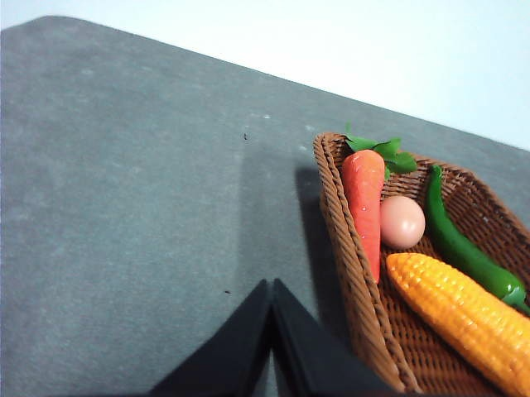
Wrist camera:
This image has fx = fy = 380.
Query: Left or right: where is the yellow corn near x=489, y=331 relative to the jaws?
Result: right
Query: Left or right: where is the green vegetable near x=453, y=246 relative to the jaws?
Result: right
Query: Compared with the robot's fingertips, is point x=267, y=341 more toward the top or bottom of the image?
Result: bottom
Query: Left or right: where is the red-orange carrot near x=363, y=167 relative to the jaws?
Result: right
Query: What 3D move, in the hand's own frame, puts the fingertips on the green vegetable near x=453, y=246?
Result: 16.7 centimetres right, 9.2 centimetres down, 20.6 centimetres forward
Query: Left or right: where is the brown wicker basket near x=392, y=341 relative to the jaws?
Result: right
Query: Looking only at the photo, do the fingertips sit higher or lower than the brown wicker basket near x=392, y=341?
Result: higher
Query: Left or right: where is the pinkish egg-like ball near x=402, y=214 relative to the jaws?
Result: right
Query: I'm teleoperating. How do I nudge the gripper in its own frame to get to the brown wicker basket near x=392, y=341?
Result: 6.1 centimetres right, 6.5 centimetres down, 5.0 centimetres forward
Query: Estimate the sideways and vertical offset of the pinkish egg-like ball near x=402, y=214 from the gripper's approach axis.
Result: 11.4 centimetres right, 5.8 centimetres down
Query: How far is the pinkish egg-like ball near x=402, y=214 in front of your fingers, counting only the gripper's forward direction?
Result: 20.1 centimetres
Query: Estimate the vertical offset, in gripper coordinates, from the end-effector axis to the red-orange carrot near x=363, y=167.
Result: 2.4 centimetres down
